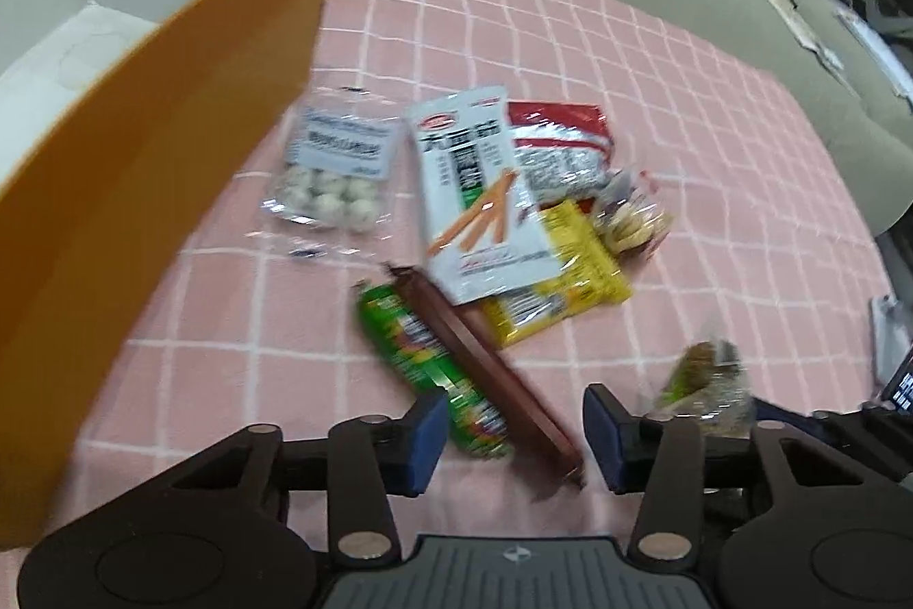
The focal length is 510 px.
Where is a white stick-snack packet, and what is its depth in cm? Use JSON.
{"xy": [485, 233], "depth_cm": 24.8}
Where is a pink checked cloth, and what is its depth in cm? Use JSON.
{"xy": [770, 258], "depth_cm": 36.6}
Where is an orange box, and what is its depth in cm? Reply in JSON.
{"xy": [142, 17], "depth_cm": 24.0}
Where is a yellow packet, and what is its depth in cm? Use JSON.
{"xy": [591, 279], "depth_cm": 26.8}
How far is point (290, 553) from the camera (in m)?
0.05
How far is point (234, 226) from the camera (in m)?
0.21
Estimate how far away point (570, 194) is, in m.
0.30
